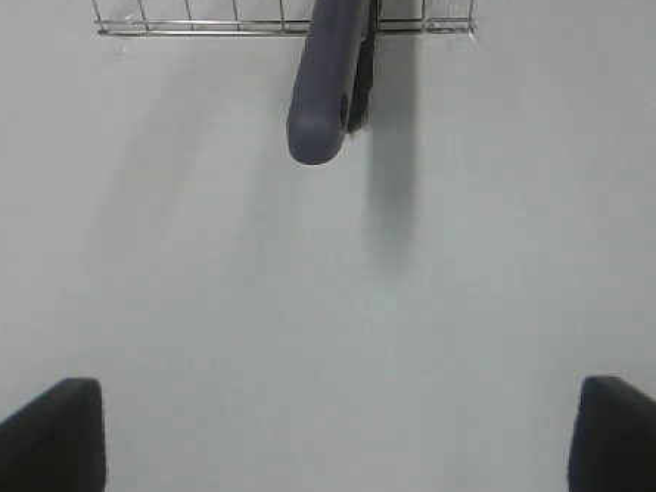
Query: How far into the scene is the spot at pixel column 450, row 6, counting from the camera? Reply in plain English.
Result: In this image, the depth of the spot at pixel column 450, row 6 is roughly 59.0 cm.
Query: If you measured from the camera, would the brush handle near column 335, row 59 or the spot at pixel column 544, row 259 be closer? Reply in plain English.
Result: The nearer to the camera, of the brush handle near column 335, row 59 and the spot at pixel column 544, row 259, is the brush handle near column 335, row 59.
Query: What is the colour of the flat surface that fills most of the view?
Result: Light grey
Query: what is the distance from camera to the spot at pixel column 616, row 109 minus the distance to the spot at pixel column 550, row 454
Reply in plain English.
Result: The spot at pixel column 616, row 109 is more remote from the camera than the spot at pixel column 550, row 454 by 13.5 cm.
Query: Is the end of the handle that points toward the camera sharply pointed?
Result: No, the end of the handle is rounded.
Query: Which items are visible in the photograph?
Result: A wire rack, a dark handled object with bristles, a plain flat surface and two dark gripper fingers
